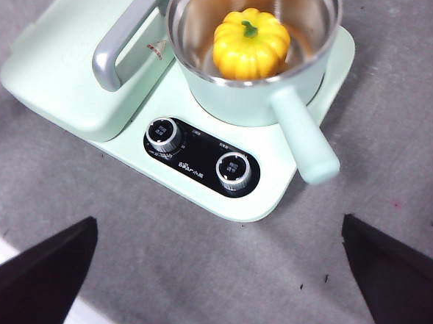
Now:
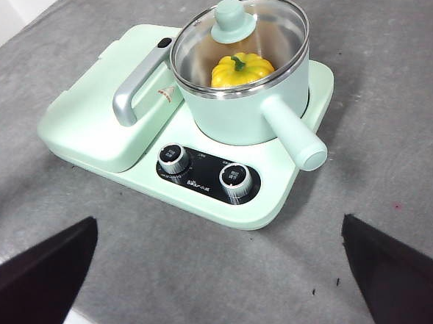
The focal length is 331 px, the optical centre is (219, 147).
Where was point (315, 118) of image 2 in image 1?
[327, 101]
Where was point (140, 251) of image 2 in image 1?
[124, 225]
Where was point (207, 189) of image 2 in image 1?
[201, 176]
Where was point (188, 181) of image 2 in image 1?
[180, 163]
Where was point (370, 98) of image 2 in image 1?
[387, 72]
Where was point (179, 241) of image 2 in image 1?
[166, 218]
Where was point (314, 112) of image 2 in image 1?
[327, 94]
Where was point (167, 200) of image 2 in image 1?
[156, 180]
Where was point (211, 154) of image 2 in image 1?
[207, 132]
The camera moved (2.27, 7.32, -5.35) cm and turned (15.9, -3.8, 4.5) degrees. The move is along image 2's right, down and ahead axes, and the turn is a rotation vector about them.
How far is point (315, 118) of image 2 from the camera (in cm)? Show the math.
In image 1: (327, 101)
Lens distortion: small
Without the rotation = (327, 101) rotated by (-15.9, 3.8, -4.5) degrees = (351, 184)
Shift in y = 184 − 118 = 66 px
Pixels from centre = 184 − 147 = 37 px
Depth = (focal length × move down − pixels from centre × move ahead) ÷ shift = (331 × 7.32 − 37 × (-5.35)) ÷ 66 = (2422.92 − (-197.95)) ÷ 66 = 2620.87 ÷ 66 = 39.7 cm
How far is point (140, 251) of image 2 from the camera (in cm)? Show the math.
In image 1: (124, 225)
Lens distortion: small
Without the rotation = (124, 225) rotated by (-15.9, 3.8, -4.5) degrees = (149, 337)
Shift in y = 337 − 251 = 86 px
Pixels from centre = 337 − 147 = 190 px
Depth = (focal length × move down − pixels from centre × move ahead) ÷ shift = (331 × 7.32 − 190 × (-5.35)) ÷ 86 = (2422.92 − (-1016.5)) ÷ 86 = 3439.42 ÷ 86 = 40.0 cm
